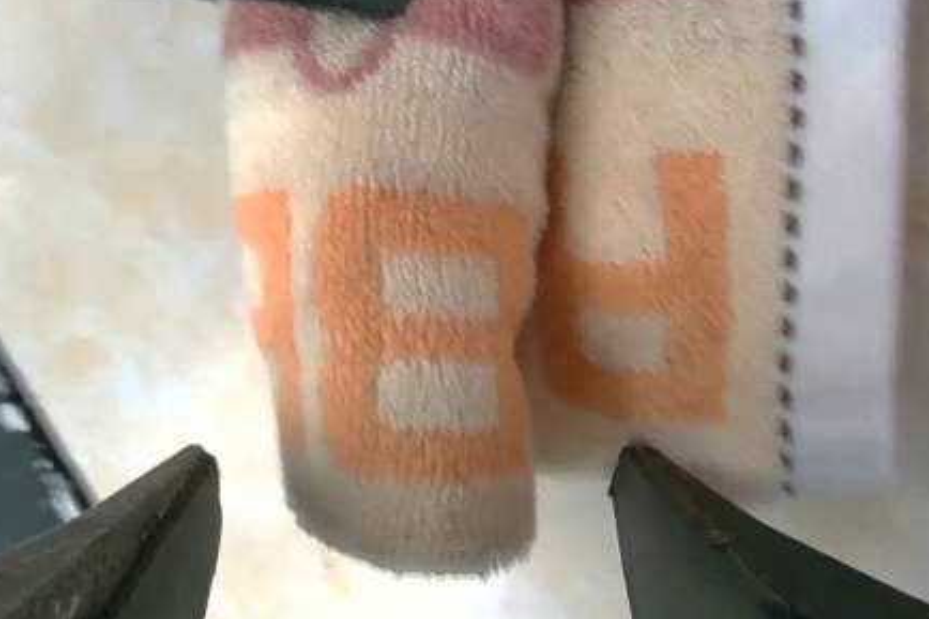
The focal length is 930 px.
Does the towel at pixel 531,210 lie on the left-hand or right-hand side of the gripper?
For the towel at pixel 531,210, it's right.
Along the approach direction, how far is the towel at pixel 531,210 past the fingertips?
Approx. 0.7 in.
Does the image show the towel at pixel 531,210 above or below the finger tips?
In the image, the towel at pixel 531,210 is above the finger tips.
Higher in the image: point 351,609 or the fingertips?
The fingertips are higher in the image.
